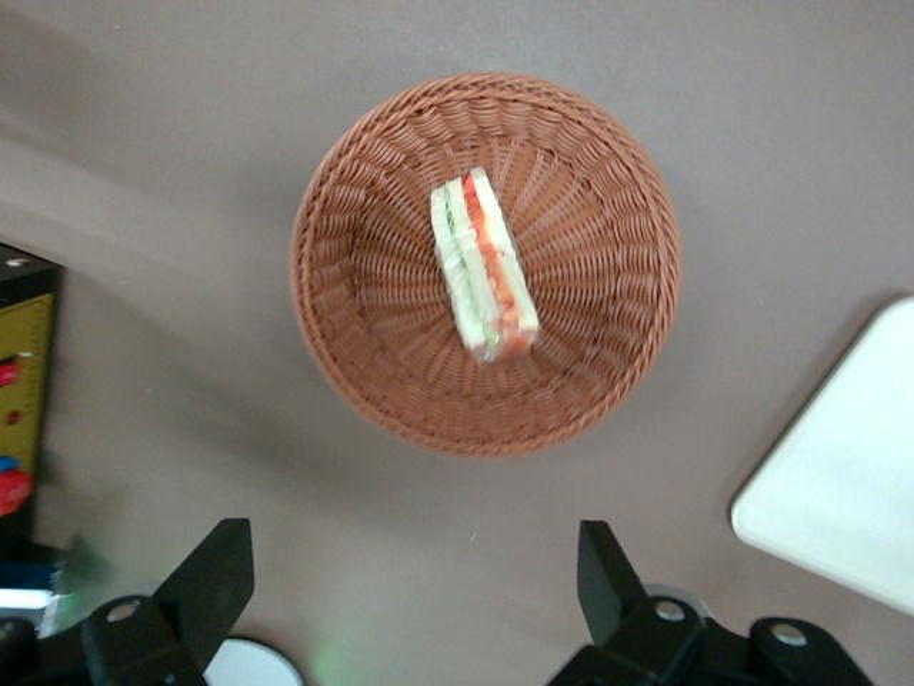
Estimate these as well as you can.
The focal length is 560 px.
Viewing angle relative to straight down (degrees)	20
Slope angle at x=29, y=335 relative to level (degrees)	89
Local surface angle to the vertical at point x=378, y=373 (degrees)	33
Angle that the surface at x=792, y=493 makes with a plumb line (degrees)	89
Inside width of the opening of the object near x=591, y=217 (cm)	27.3
